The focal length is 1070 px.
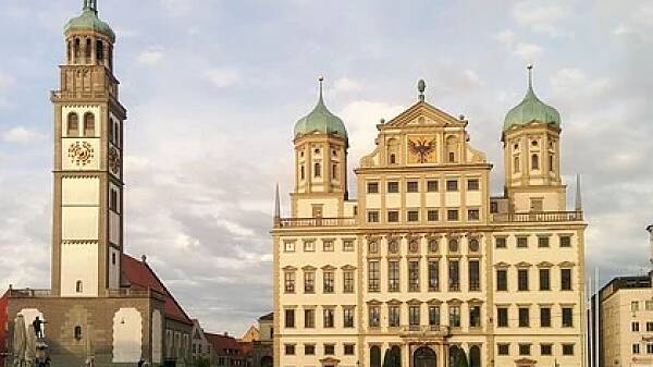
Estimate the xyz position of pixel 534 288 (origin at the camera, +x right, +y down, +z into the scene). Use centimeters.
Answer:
(1554, 779, 7962)

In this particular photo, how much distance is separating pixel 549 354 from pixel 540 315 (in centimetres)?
294

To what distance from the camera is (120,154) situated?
7525 cm

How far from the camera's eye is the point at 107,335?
2749 inches

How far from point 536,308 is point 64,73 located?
125ft

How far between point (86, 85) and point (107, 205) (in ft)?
27.6

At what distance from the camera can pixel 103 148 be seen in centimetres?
7119

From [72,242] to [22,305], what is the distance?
5.19 meters

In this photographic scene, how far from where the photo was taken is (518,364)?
79.3 metres

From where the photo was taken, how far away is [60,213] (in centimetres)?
7044

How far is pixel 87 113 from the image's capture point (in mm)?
72000

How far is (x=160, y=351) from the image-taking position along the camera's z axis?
75.2 meters

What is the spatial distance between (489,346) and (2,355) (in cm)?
3484

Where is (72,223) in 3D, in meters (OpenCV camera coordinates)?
(-16.79, 2.66, 70.56)

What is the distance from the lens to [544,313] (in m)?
79.4

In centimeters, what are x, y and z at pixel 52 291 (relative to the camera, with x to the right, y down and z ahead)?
(-1795, 707, 7006)

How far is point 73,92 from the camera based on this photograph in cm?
7231

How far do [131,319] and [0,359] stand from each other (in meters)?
9.35
